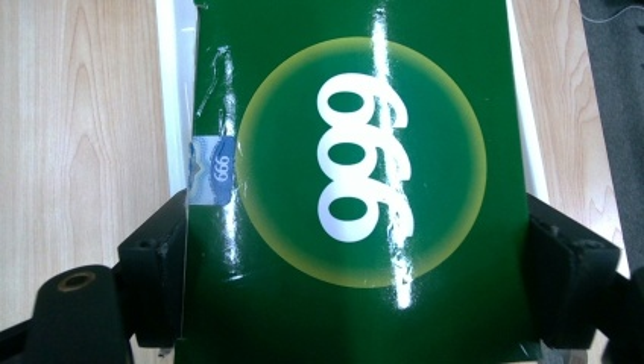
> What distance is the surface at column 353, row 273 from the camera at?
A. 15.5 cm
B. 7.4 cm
B.
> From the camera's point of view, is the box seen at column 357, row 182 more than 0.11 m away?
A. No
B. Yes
A.
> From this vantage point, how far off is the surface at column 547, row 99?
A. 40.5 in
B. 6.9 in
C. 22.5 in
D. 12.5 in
D.
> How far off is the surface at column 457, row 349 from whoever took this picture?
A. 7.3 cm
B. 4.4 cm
A.
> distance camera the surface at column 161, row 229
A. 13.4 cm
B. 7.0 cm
B.
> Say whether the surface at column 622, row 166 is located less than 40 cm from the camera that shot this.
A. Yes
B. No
B.
